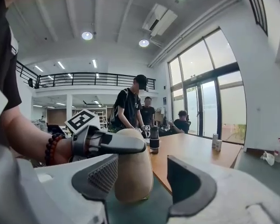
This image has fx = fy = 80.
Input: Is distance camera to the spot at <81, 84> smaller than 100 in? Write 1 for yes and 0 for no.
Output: 0
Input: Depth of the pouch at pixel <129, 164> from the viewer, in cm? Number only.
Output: 12.6
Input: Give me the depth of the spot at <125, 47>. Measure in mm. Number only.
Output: 4612
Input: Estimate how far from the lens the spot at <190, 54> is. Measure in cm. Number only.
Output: 311.5
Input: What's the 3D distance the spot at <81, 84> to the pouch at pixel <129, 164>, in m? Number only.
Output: 5.086
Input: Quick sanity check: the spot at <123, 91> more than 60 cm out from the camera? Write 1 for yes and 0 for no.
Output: 1
